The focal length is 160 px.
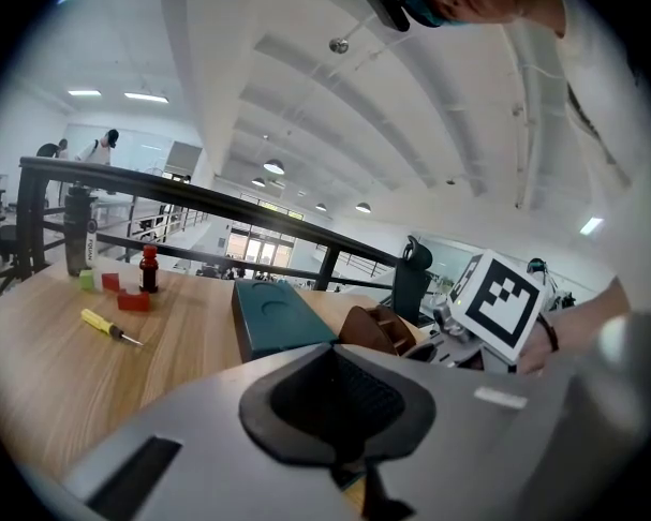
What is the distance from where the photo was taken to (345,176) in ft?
18.16

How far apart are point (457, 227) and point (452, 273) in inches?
63.54

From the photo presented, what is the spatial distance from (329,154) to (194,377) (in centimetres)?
546.2

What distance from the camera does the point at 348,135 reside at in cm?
352.4

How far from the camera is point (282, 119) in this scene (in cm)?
322.4

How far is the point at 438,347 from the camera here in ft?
0.46

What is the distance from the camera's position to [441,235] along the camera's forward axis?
4.38 metres

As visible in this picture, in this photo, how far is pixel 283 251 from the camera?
6295mm

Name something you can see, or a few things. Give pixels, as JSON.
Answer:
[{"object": "red cap", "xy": [149, 251]}]

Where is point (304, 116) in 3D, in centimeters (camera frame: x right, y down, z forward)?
(-50.8, -340.4, 308.5)

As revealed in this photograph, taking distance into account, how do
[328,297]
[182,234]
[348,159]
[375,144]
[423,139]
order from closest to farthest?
[328,297] < [423,139] < [182,234] < [375,144] < [348,159]

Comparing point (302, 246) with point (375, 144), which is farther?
point (302, 246)

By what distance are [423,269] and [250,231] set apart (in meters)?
6.22

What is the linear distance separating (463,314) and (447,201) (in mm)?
5846

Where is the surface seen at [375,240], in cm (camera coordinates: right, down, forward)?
(185.9, -74.0, 581.5)

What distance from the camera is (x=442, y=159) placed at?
2956 millimetres

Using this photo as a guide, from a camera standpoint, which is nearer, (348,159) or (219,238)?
(348,159)

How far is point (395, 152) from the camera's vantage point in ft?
11.66
